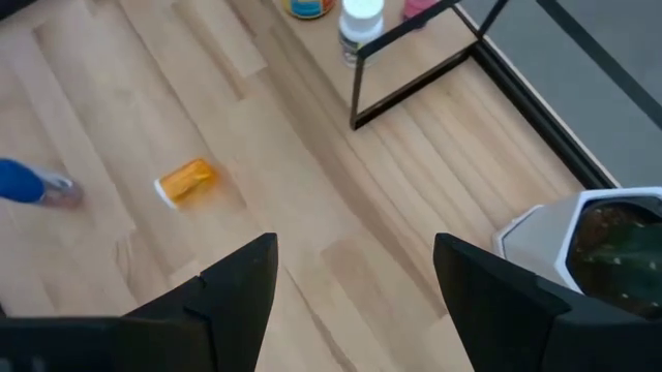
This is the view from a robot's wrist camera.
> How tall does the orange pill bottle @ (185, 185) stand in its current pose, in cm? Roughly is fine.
4cm.
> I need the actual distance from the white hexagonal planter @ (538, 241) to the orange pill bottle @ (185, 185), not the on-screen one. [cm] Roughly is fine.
41cm.
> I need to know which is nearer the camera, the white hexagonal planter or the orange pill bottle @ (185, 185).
The white hexagonal planter.
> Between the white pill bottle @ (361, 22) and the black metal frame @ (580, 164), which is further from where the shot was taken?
The black metal frame.
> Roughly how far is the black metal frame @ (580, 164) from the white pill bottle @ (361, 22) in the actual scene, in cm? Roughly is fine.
34cm.
